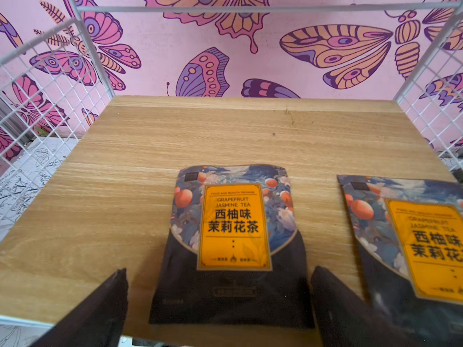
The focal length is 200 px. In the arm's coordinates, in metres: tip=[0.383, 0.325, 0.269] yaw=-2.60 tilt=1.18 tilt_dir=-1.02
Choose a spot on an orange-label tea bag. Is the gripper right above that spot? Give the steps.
Orange-label tea bag: at (233, 224)
Going straight down, the gripper lands at: (220, 281)
Gap right in the image ~ 0.008 m
Gap up in the image ~ 0.027 m
Image right, in the arm's axes = (cos(yaw), sin(yaw)) = (cos(-2.60), sin(-2.60)) = (-0.857, -0.516)
Image up, in the arm's axes = (-sin(yaw), cos(yaw)) = (0.516, -0.857)
Move = gap right * image right + gap up * image up = 0.008 * (-0.857, -0.516) + 0.027 * (0.516, -0.857) = (0.007, -0.027) m
Target = tip + move = (0.383, 0.325) + (0.007, -0.027) = (0.390, 0.298) m
Length of the move = sqrt(0.007**2 + (-0.027)**2) = 0.028 m
Lined up (within 0.02 m)? 0.028 >= 0.02, so no
